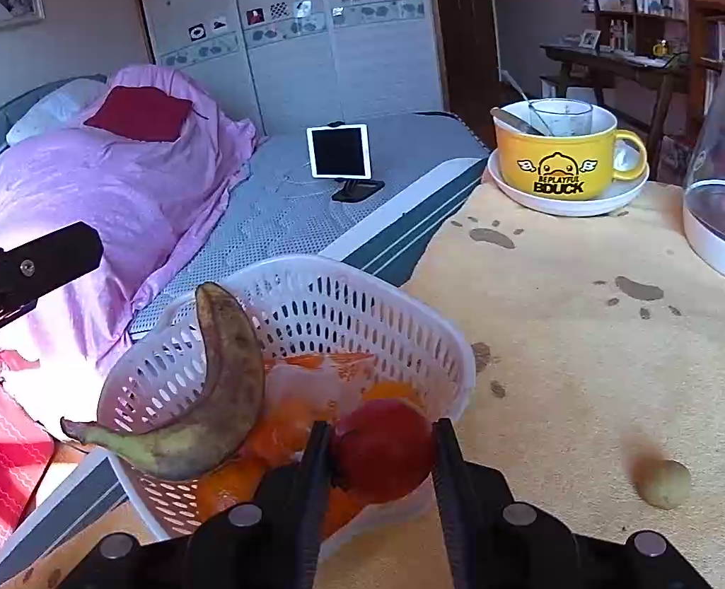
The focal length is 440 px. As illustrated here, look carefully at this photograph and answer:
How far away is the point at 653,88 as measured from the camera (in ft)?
4.702

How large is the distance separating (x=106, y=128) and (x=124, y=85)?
0.413 m

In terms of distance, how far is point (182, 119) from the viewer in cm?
175.7

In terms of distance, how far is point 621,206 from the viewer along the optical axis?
0.372m

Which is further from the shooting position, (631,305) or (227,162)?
(227,162)

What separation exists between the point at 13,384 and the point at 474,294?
4.729ft

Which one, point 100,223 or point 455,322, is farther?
point 100,223

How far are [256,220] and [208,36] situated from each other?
107.49 inches

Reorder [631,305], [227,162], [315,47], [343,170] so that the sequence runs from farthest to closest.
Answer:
[315,47], [227,162], [343,170], [631,305]

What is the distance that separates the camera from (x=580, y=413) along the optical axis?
0.745 ft

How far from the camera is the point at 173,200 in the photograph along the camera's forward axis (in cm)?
129.6

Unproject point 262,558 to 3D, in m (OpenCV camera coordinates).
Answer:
(-0.018, 0.047, 0.066)

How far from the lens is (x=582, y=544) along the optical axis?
65 mm

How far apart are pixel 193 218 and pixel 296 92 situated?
2.412 metres

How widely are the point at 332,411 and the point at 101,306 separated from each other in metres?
0.968

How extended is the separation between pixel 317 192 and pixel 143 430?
131.6cm

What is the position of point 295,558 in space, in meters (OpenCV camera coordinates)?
(-0.012, 0.046, 0.066)

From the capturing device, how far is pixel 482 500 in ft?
0.264

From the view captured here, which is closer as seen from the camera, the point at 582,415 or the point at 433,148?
the point at 582,415

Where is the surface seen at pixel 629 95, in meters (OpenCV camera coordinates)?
(1.666, -1.299, 2.175)

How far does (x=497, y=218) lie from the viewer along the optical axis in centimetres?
42.1

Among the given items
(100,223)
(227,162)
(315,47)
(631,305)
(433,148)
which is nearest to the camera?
(631,305)

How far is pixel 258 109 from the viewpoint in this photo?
340.7 centimetres
